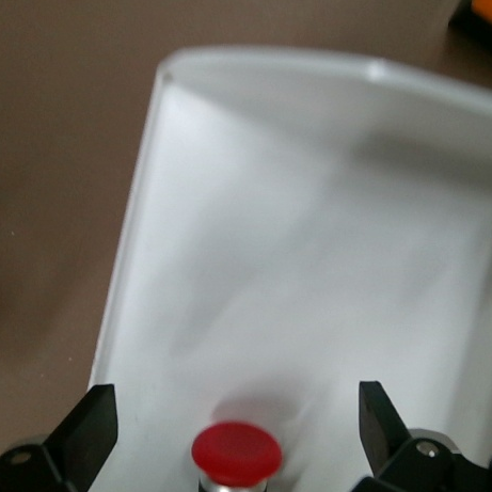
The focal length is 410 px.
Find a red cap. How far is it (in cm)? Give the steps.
Location: (237, 454)
Edges: (192, 454), (281, 454)
Size in pixels = 281 - 192 = 89 px
Real size ~ 4.5 cm
Distance from the camera = focal length * real size / size in pixels = 410 * 4.5 / 89 = 20.7 cm
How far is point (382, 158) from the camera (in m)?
0.190
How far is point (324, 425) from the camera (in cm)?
22.8
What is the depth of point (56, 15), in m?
0.312
